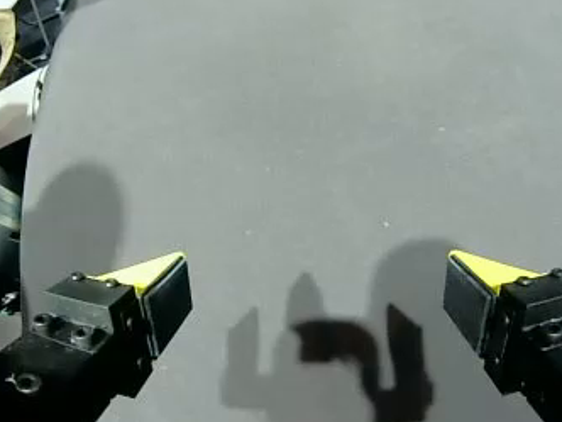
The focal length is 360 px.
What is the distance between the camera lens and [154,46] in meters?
0.349

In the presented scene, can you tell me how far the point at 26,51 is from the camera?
5.270ft

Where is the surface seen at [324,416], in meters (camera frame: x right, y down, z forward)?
(0.024, 0.142, 0.215)

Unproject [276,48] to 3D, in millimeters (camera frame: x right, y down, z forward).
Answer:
(-6, -151, 312)

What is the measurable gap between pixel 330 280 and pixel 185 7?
0.339 m

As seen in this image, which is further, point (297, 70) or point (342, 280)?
point (297, 70)

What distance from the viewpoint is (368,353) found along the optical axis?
0.728ft

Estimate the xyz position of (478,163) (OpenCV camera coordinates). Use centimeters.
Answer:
(14.7, -3.0, 23.9)

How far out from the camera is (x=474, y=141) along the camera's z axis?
0.245 meters

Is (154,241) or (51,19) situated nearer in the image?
(154,241)

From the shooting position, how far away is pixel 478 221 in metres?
0.228

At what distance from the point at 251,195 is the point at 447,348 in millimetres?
179

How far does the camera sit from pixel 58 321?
3.02 inches

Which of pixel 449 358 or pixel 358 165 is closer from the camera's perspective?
pixel 449 358

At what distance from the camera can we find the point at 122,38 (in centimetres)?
36.9

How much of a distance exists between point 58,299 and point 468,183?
25.3cm

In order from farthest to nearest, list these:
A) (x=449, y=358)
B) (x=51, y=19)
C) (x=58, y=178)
1. (x=51, y=19)
2. (x=58, y=178)
3. (x=449, y=358)

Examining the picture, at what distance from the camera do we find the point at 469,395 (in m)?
0.196

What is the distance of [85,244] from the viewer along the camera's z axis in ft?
0.958

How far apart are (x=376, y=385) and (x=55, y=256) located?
293mm

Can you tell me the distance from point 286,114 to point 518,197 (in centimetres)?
19.7

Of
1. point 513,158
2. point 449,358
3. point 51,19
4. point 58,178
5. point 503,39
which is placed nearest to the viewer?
point 449,358

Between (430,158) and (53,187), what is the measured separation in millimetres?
357
